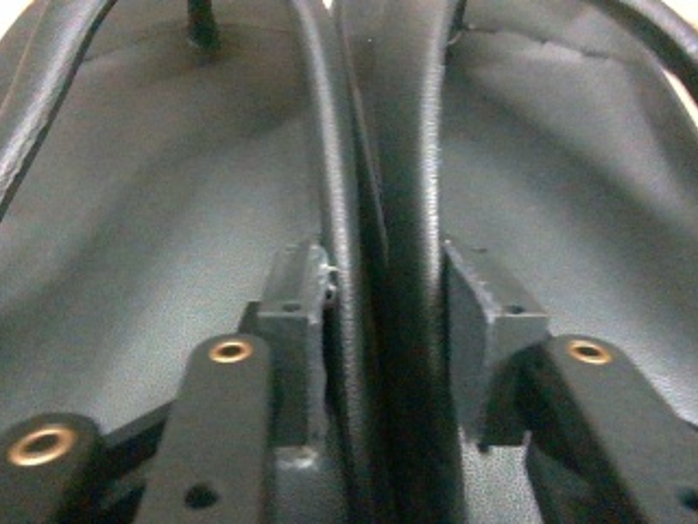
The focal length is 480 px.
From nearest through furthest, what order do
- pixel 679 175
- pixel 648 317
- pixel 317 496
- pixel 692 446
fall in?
pixel 692 446, pixel 317 496, pixel 648 317, pixel 679 175

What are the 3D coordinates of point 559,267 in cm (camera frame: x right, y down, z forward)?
(6.3, 0.2, 14.2)

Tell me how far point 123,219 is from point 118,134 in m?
0.041

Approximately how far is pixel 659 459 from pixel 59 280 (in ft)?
0.480

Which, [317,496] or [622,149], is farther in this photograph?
[622,149]

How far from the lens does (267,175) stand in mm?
165

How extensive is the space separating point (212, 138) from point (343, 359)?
4.57 inches

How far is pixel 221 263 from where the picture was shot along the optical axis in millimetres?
141

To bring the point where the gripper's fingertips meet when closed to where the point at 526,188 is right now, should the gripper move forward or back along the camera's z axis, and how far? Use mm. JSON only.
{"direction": "forward", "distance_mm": 48}

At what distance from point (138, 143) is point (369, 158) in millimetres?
99

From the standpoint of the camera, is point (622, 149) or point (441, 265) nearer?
point (441, 265)

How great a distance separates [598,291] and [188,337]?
116 mm

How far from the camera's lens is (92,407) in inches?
4.28

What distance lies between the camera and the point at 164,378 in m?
0.113

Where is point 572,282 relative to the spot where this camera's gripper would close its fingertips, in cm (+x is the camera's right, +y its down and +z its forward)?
(5.8, -0.2, 2.5)

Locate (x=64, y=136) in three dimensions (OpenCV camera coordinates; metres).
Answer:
(-0.106, -0.047, 0.173)

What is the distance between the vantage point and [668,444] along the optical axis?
0.179ft

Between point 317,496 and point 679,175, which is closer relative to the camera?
point 317,496

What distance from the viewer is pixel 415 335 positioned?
9.3 cm

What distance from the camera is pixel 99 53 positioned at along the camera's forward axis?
0.629ft

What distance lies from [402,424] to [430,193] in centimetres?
4.7

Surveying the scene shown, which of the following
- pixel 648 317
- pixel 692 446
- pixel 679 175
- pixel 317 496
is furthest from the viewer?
pixel 679 175

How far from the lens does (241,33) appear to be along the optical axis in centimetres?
20.1

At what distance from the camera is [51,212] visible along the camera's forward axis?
0.511 feet

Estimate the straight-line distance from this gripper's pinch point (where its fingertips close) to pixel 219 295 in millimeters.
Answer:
47

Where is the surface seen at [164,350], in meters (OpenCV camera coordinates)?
(-0.047, 0.023, 0.120)

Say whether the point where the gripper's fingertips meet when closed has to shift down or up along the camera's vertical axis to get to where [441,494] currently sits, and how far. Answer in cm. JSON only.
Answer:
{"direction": "down", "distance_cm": 3.7}
